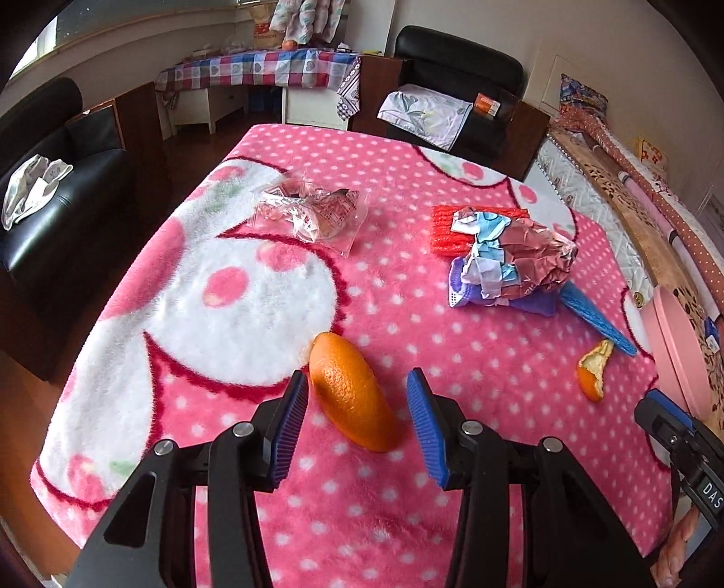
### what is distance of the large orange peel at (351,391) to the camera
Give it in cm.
About 12 centimeters

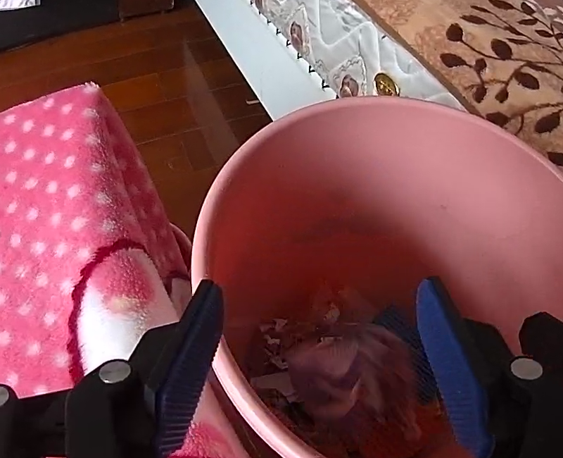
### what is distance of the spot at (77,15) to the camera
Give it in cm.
About 107 centimeters

